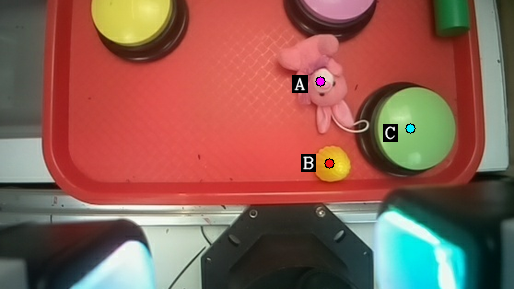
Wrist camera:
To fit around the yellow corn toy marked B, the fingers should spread 4 cm.
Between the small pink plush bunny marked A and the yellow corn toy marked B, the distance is 8 cm.
